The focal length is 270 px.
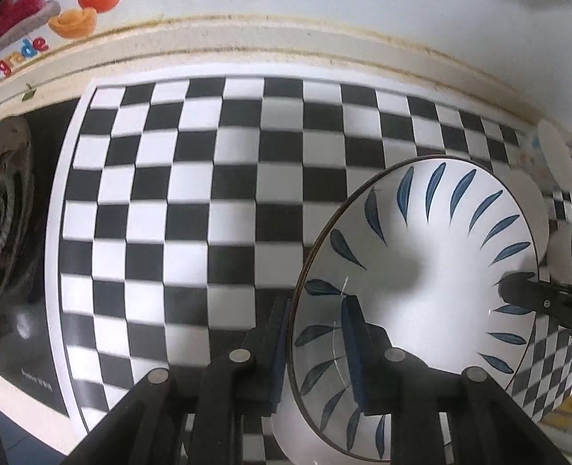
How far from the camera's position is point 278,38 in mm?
296

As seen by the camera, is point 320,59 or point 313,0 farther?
point 320,59

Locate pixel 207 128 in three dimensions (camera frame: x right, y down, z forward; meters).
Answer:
(-0.092, -0.119, 0.291)

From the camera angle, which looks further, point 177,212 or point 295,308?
point 177,212

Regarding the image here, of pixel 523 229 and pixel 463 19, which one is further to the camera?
pixel 463 19

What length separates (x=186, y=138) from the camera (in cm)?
28.7

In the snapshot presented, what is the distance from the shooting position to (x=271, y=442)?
220 millimetres

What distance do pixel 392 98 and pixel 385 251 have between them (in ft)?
0.88

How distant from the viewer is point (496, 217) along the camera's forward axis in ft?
0.47

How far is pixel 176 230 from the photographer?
0.875ft

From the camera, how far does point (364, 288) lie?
0.493 feet

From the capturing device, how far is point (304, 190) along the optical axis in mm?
285

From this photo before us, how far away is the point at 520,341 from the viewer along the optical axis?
134 mm

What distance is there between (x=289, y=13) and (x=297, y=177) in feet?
0.70

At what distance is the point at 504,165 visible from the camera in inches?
12.63

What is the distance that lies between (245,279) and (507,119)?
506mm

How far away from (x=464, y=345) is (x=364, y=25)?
0.36m

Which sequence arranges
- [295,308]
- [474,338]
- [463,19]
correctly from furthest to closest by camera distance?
[463,19] → [474,338] → [295,308]

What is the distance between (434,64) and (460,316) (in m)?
0.35

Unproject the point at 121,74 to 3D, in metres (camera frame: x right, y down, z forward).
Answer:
(-0.245, -0.223, 0.294)

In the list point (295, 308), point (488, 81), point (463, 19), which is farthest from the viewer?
point (488, 81)

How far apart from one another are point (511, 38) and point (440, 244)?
341 millimetres

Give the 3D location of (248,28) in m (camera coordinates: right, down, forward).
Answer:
(-0.056, -0.262, 0.280)
